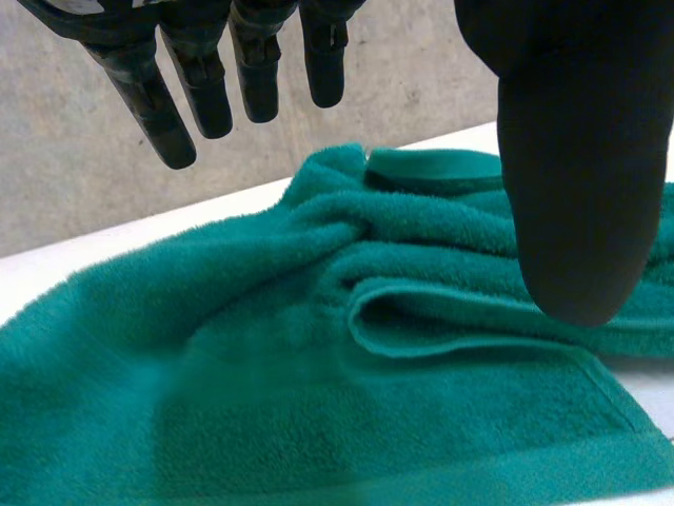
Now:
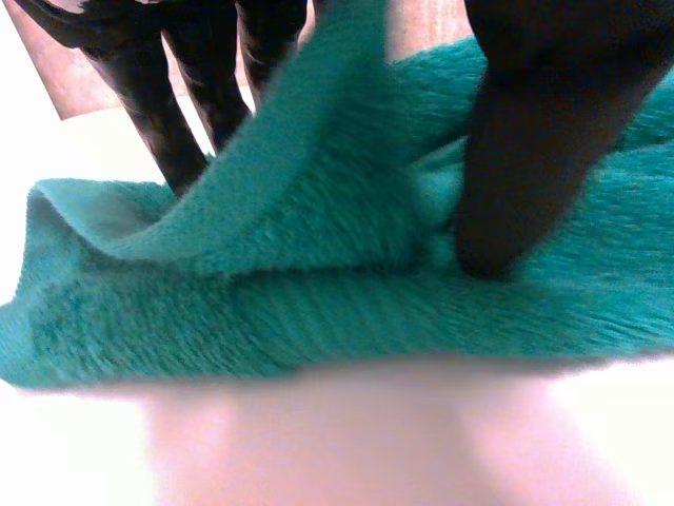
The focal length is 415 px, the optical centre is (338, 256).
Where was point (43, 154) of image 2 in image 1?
out of view
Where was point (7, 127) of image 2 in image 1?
out of view
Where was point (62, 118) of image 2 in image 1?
out of view
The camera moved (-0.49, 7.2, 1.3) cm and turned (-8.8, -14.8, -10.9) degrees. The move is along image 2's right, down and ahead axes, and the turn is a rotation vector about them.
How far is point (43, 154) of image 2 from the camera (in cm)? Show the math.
Match in image 1: out of view, so can't triangulate
Depth ≈ 43.6 cm
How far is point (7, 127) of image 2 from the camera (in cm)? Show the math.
Match in image 1: out of view, so can't triangulate
Depth ≈ 50.8 cm
